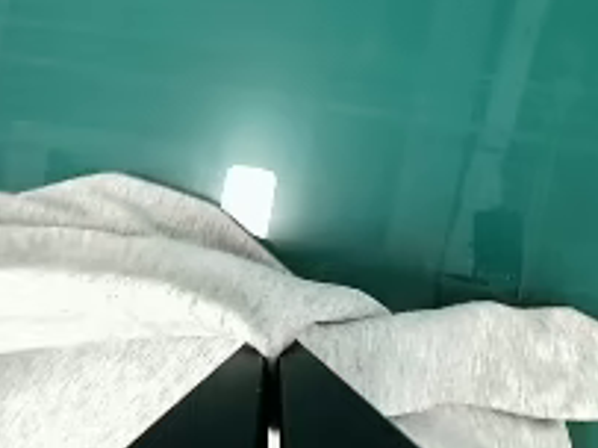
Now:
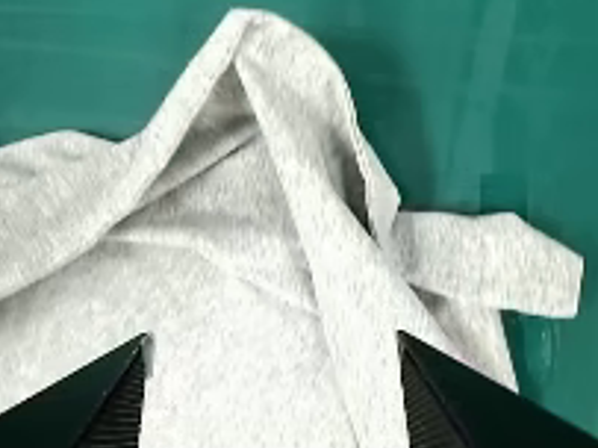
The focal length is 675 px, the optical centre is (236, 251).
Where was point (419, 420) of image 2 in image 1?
on the gripper
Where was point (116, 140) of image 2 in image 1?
[171, 185]
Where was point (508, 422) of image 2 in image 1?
on the gripper
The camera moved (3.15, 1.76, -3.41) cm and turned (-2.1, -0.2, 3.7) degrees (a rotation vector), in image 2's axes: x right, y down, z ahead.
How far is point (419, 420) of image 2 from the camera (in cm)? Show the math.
Match in image 1: it moves with the camera, so can't triangulate
Depth ≈ 15.4 cm
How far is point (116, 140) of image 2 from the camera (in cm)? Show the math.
Match in image 1: (171, 185)
Lens distortion: small
Corrected for the turn = (171, 185) rotated by (2.1, 0.2, -3.7) degrees = (168, 164)
Disparity in x = 168 - 116 = 52 px
Pixels from centre = 168 - 236 = -68 px
Depth = (focal length × move right - pixels from centre × move ahead) / disparity = (675 × 3.15 - (-68) × (-3.41)) / 52 = (2126.25 - 231.88) / 52 = 1894.37 / 52 = 36.4 cm
